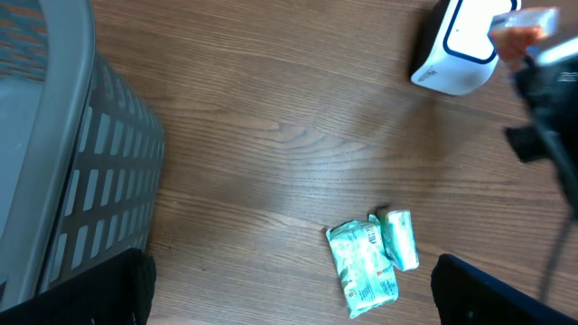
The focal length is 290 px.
- How far past the fingertips, in the pointing direction, is the packet @ (x=364, y=266)?
- 22 cm forward.
- Determine how far the end effector tips are from the grey slatted basket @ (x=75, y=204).
- The gap is 14 cm.
- Tell me the sideways distance I'd have to cover to line up with the packet @ (x=364, y=266).
- Approximately 10 cm right.
